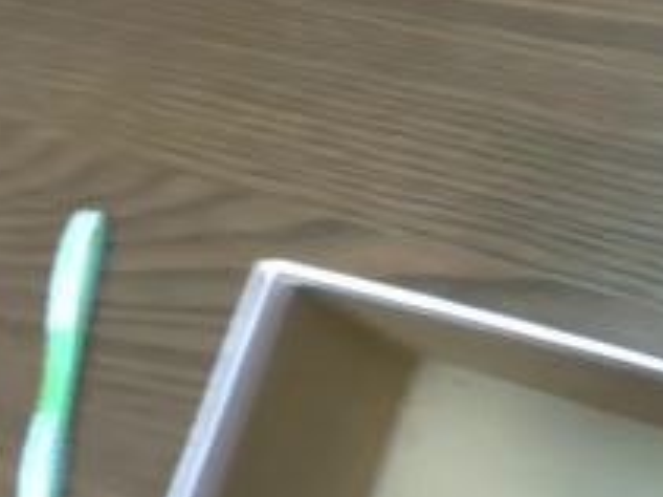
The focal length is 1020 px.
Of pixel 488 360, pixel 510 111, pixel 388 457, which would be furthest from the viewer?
pixel 510 111

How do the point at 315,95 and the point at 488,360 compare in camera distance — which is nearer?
the point at 488,360

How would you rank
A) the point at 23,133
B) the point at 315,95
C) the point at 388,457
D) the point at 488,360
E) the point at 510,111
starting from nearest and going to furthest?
the point at 488,360, the point at 388,457, the point at 510,111, the point at 315,95, the point at 23,133

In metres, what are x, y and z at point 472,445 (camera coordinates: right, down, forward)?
(0.045, 0.061, 0.317)

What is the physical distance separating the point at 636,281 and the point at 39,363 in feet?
0.752

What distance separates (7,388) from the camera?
0.405 meters

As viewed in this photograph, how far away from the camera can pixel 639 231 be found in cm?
31.5

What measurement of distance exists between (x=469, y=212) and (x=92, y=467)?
6.51 inches

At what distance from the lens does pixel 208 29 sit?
1.377 feet

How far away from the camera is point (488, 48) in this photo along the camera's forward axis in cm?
36.0

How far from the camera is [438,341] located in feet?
0.894

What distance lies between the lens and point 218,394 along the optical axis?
242mm

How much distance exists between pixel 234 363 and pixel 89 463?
6.24 inches

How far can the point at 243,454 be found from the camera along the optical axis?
247mm

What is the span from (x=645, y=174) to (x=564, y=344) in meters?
0.128

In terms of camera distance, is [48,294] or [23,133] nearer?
[48,294]

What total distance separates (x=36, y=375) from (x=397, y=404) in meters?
0.153

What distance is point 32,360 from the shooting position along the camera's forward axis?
0.404 meters

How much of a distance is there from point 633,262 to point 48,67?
27.1cm

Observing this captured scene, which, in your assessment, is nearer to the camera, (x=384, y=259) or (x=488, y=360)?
(x=488, y=360)

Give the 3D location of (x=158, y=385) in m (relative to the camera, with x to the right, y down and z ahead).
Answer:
(-0.062, 0.050, 0.375)

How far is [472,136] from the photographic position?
35.1cm

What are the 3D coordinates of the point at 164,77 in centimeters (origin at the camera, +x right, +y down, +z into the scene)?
(-6.7, -7.0, 42.2)
